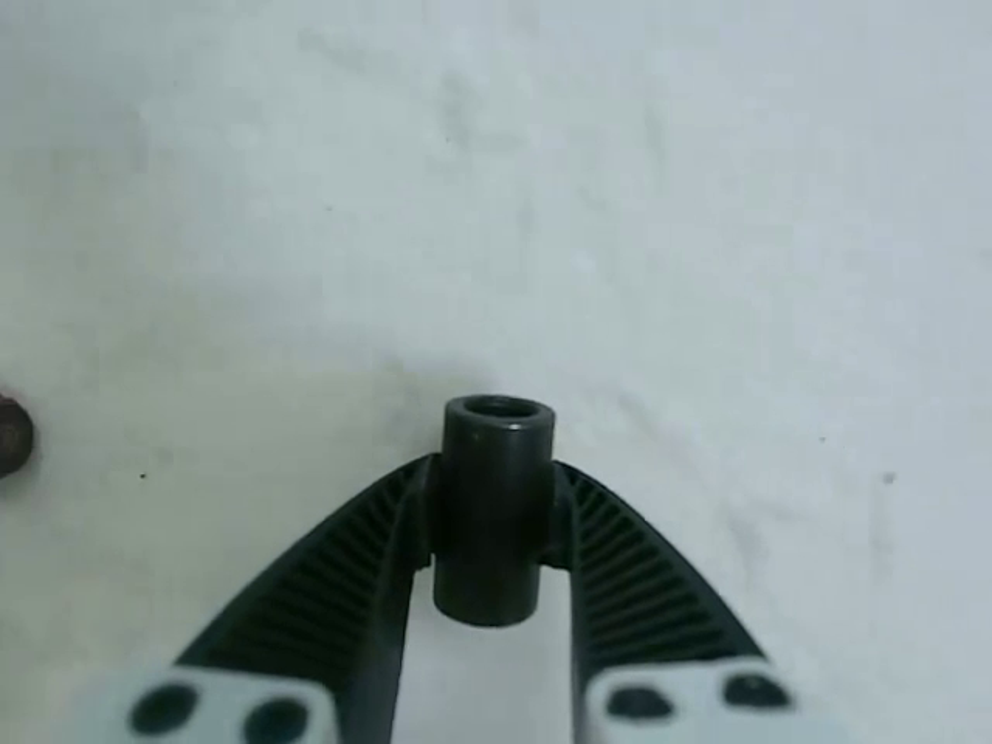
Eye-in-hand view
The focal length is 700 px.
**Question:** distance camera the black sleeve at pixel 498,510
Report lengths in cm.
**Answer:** roughly 11.8 cm

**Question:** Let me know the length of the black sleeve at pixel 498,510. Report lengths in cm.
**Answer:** roughly 4.1 cm

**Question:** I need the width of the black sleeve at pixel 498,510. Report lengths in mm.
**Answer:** roughly 19 mm

